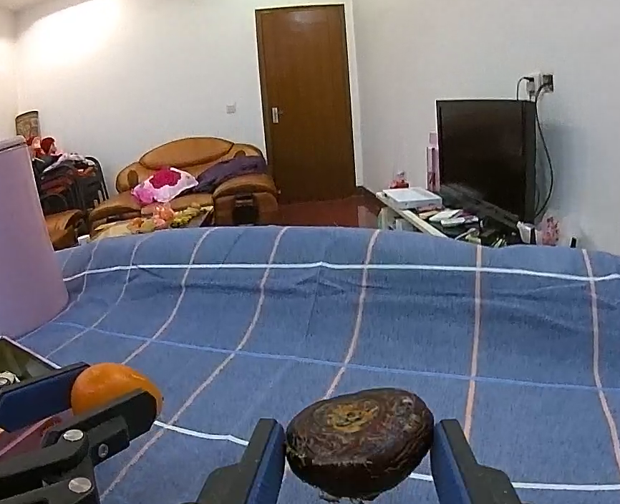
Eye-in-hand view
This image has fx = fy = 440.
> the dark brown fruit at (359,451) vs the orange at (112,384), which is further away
The orange.
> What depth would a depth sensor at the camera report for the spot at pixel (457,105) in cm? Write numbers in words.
One hundred eighty centimetres.
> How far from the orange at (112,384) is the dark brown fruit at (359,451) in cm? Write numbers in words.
Eleven centimetres.
